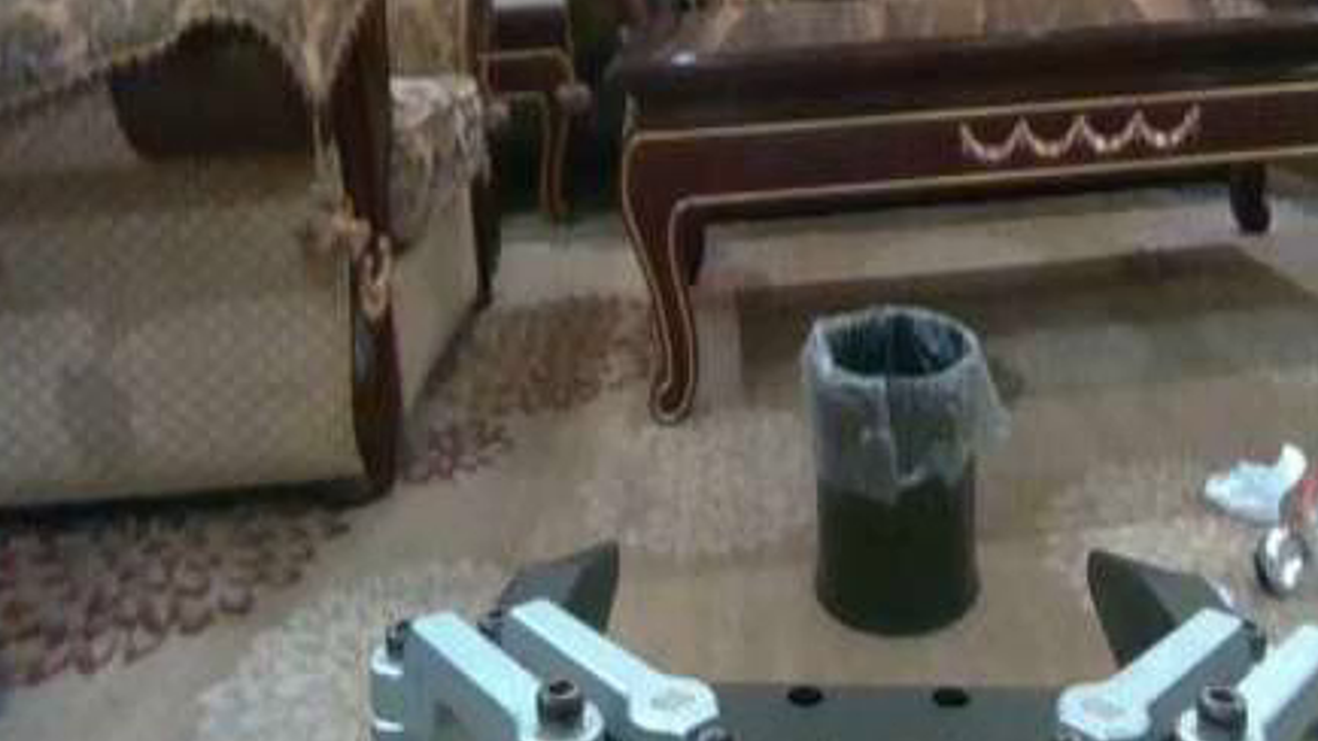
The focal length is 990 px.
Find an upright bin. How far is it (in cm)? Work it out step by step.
Position in the image: (897, 466)
Edge pixels: (815, 474), (979, 465)
Span in pixels = sqrt((979 - 815)^2 + (474 - 465)^2) = 164 px
Real span: about 20.8 cm
Depth = focal length * real span / span in pixels = 990 * 20.8 / 164 = 125.6 cm
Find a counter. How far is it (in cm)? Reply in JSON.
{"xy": [1052, 95], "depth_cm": 177.5}
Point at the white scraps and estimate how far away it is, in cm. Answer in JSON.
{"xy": [1261, 490], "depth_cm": 143.2}
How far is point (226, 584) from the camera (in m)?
1.41
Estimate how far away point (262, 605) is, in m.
1.37
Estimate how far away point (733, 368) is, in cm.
201.2
